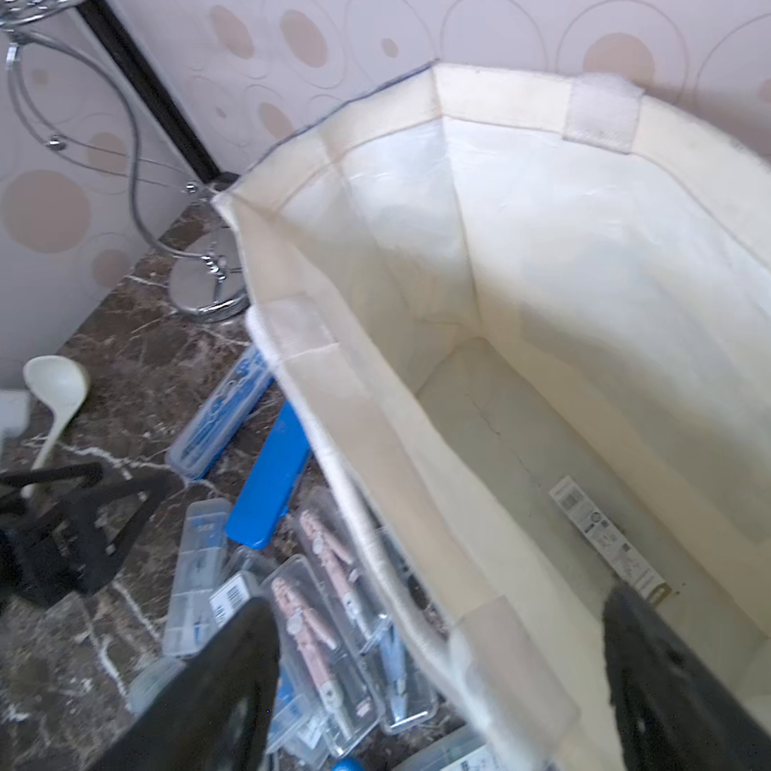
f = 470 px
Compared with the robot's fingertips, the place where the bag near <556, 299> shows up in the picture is higher.
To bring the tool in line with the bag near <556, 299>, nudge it right.
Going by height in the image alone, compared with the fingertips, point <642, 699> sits lower.
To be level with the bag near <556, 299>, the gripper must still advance 27.4 cm.
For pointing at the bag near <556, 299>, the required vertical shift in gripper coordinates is down.
